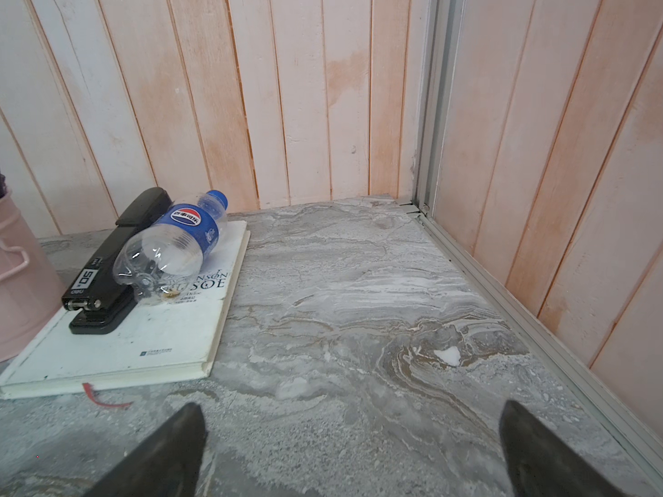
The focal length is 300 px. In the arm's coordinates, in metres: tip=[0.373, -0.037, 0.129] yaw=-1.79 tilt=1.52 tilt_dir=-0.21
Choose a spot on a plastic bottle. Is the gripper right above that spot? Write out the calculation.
Plastic bottle: at (160, 257)
Going straight down, the gripper lands: below the image
Gap right in the image ~ -0.173 m
Gap up in the image ~ 0.166 m
Image right, in the arm's axes = (cos(yaw), sin(yaw)) = (cos(-1.79), sin(-1.79)) = (-0.217, -0.976)
Image up, in the arm's axes = (-sin(yaw), cos(yaw)) = (0.976, -0.217)
Move = gap right * image right + gap up * image up = -0.173 * (-0.217, -0.976) + 0.166 * (0.976, -0.217) = (0.200, 0.133) m
New position = tip + move = (0.373, -0.037) + (0.200, 0.133) = (0.573, 0.096) m
Distance to move = sqrt(0.200**2 + 0.133**2) = 0.240 m
Lined up (within 0.02 m)? 0.240 >= 0.02, so no
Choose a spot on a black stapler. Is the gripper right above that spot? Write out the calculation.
Black stapler: at (97, 295)
Going straight down, the gripper lands: below the image
Gap right in the image ~ -0.217 m
Gap up in the image ~ 0.139 m
Image right, in the arm's axes = (cos(yaw), sin(yaw)) = (cos(-1.79), sin(-1.79)) = (-0.217, -0.976)
Image up, in the arm's axes = (-sin(yaw), cos(yaw)) = (0.976, -0.217)
Move = gap right * image right + gap up * image up = -0.217 * (-0.217, -0.976) + 0.139 * (0.976, -0.217) = (0.183, 0.182) m
New position = tip + move = (0.373, -0.037) + (0.183, 0.182) = (0.556, 0.145) m
Distance to move = sqrt(0.183**2 + 0.182**2) = 0.258 m
Lined up (within 0.02 m)? 0.258 >= 0.02, so no
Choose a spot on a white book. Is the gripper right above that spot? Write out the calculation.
White book: at (160, 348)
Going straight down, the gripper lands: below the image
Gap right in the image ~ -0.162 m
Gap up in the image ~ 0.117 m
Image right, in the arm's axes = (cos(yaw), sin(yaw)) = (cos(-1.79), sin(-1.79)) = (-0.217, -0.976)
Image up, in the arm's axes = (-sin(yaw), cos(yaw)) = (0.976, -0.217)
Move = gap right * image right + gap up * image up = -0.162 * (-0.217, -0.976) + 0.117 * (0.976, -0.217) = (0.149, 0.133) m
New position = tip + move = (0.373, -0.037) + (0.149, 0.133) = (0.522, 0.096) m
Distance to move = sqrt(0.149**2 + 0.133**2) = 0.200 m
Lined up (within 0.02 m)? 0.200 >= 0.02, so no
